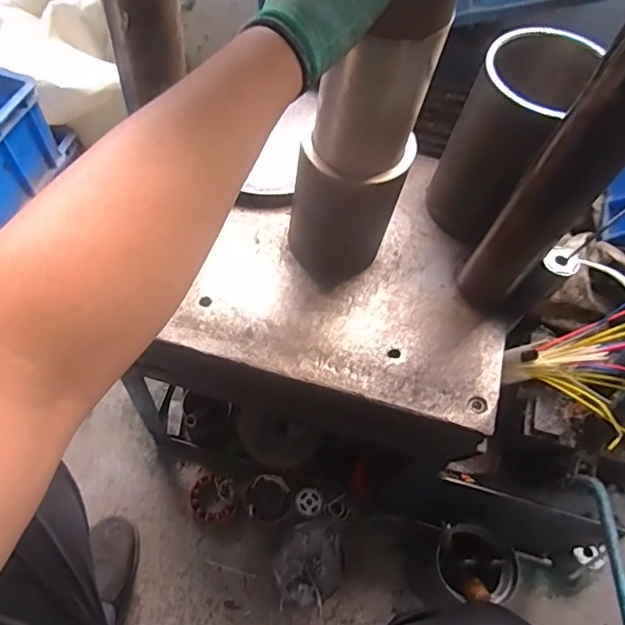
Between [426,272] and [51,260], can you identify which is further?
[426,272]

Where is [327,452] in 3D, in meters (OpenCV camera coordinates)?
(0.027, 0.271, 0.947)

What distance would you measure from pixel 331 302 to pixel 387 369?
0.339 ft

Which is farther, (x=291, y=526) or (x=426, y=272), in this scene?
(x=291, y=526)

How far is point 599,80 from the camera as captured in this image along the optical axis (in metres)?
0.425

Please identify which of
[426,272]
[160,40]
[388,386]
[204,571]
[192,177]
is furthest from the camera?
[204,571]

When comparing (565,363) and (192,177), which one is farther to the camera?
(565,363)

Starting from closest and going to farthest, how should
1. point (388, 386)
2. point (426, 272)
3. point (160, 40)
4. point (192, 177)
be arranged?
point (192, 177), point (160, 40), point (388, 386), point (426, 272)

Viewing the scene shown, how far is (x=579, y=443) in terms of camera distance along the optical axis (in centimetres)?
64.8

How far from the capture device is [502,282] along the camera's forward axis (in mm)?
602

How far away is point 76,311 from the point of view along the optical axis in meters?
0.221

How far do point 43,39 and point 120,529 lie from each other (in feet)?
2.756

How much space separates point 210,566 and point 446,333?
57.2 centimetres

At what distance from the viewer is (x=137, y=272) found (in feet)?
0.797

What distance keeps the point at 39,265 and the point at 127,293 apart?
0.041m

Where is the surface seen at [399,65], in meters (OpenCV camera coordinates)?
(0.064, -0.187, 0.423)

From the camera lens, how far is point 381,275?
632 mm

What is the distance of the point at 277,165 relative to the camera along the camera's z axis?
0.667 m

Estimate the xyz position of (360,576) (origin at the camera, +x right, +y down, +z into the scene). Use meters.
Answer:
(0.084, 0.462, 0.841)

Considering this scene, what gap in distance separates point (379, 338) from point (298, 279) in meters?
0.121

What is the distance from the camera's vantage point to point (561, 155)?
0.470 metres

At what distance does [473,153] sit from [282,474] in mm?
591

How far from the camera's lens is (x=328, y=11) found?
1.129 feet
